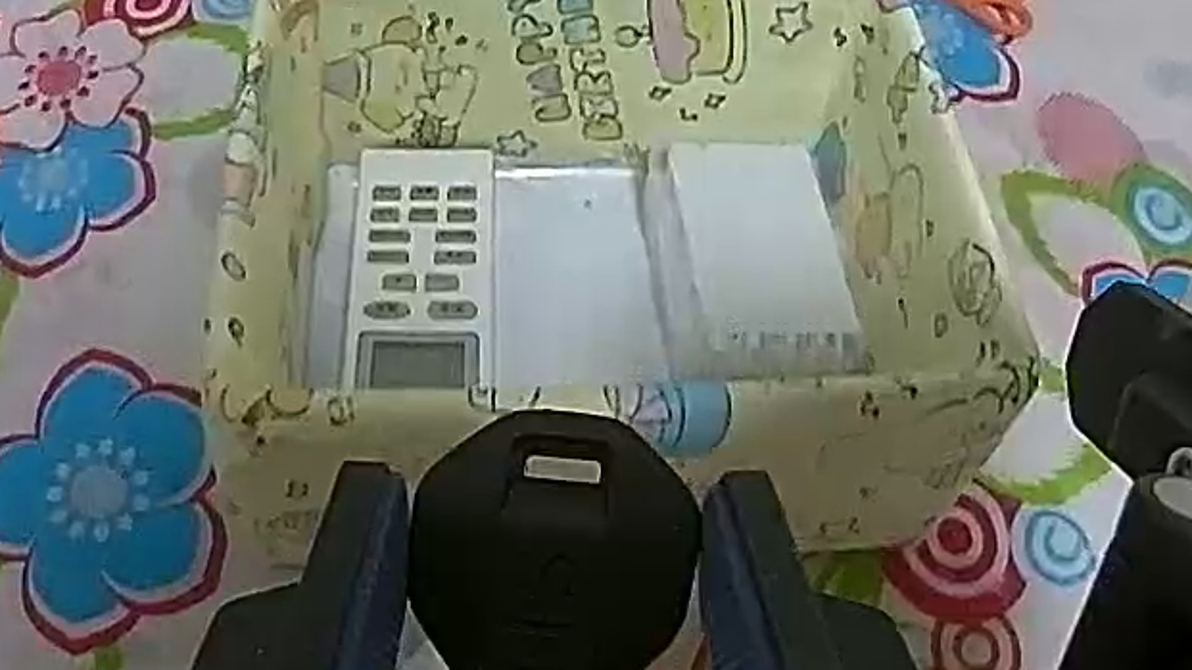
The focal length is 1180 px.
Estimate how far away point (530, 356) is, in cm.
36.2
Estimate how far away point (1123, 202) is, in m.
0.44
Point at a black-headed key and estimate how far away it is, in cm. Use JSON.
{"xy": [553, 534], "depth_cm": 11.8}
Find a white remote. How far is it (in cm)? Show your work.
Pixel: (427, 206)
Edges: (352, 269), (490, 269)
Size in the image = 490 - 352 = 138 px
Actual size: about 4.2 cm
Distance from the camera = focal length * actual size / size in the image = 1180 * 4.2 / 138 = 35.9 cm
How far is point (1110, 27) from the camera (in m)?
0.51
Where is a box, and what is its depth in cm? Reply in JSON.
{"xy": [373, 50], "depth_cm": 36.3}
